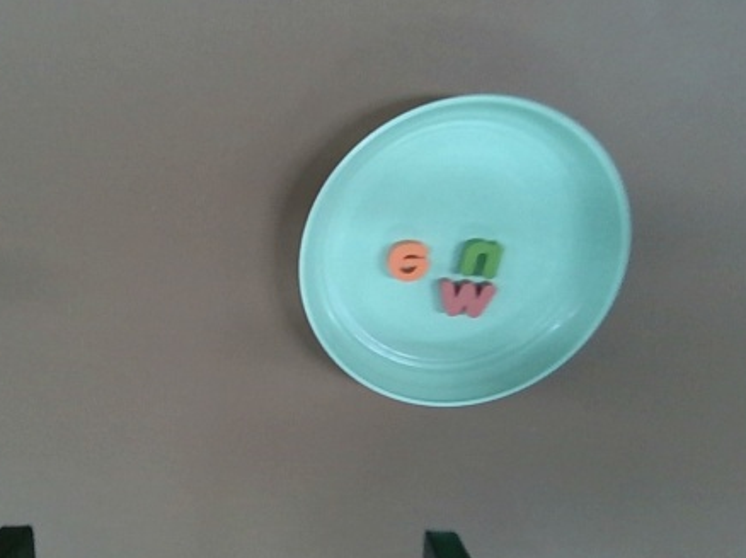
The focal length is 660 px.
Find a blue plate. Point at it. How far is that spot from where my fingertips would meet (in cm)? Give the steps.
Where the fingertips would meet: pixel (235, 545), depth: about 16.4 cm
Blue plate: pixel (465, 247), depth: about 41.1 cm
Forward = object depth - fingertip depth = 41.1 - 16.4 = 24.7 cm
Right of the fingertips: about 12.8 cm
Down from the fingertips: about -9.6 cm
Distance = sqrt(forward^2 + right^2 + down^2) = sqrt(24.7^2 + 12.8^2 + (-9.6)^2) = 29.4 cm
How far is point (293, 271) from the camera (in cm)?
42.2
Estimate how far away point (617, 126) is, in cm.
39.0
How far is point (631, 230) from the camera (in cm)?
41.7
